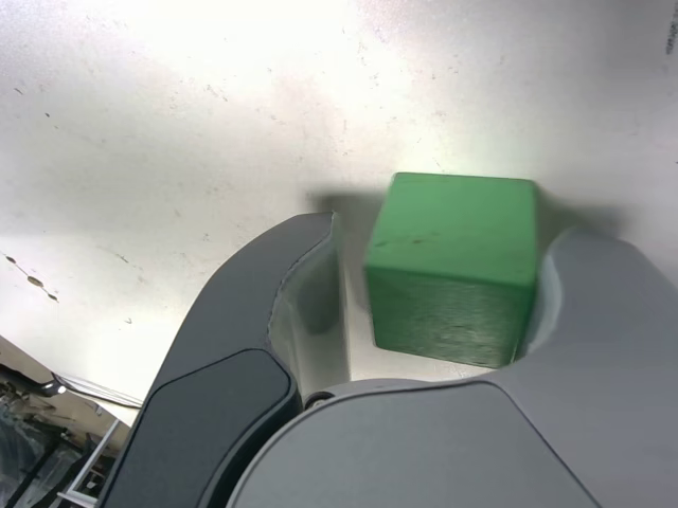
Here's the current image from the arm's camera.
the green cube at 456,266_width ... 3.8 centimetres.
